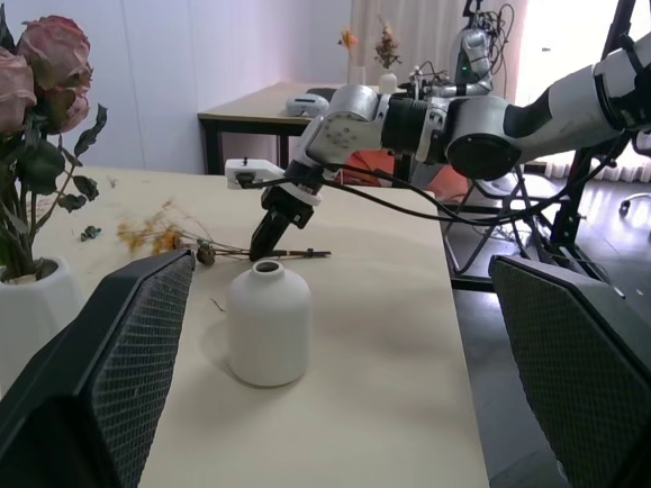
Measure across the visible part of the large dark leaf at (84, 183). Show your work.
Physical span ~ 1.8 cm
Edge pixels: (76, 175), (97, 196)
Span in pixels = sqrt((97 - 76)**2 + (196 - 175)**2) = 30 px
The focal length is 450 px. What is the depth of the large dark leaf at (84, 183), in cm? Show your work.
Distance from the camera = focal length * physical span / span in pixels = 450 * 1.8 / 30 = 27.0 cm
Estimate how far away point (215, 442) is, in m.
0.323
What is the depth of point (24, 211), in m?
0.267
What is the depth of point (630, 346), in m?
0.063
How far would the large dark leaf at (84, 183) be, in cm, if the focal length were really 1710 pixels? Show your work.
Distance from the camera = focal length * physical span / span in pixels = 1710 * 1.8 / 30 = 102.6 cm
